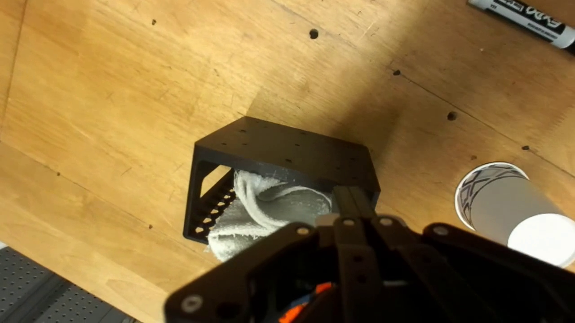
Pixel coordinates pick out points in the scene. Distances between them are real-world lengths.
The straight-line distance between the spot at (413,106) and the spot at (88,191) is 40.2 cm.
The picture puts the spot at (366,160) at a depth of 29.1 cm.
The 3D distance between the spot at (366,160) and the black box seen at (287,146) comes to 7.1 cm.
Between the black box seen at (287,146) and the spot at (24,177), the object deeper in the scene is the spot at (24,177).
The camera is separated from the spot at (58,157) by 41.3 cm.
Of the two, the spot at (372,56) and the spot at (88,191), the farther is the spot at (88,191).
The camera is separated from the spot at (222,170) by 37.8 cm.
